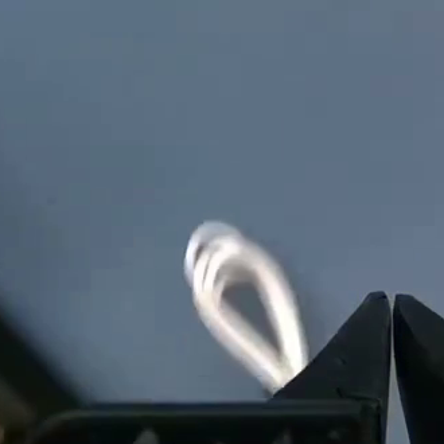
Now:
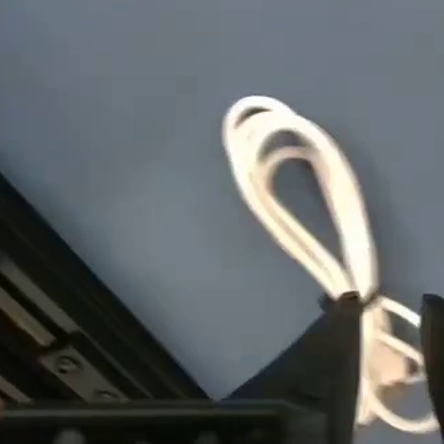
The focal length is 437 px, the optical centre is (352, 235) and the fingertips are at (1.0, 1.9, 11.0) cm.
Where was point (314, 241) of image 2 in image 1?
[256, 340]
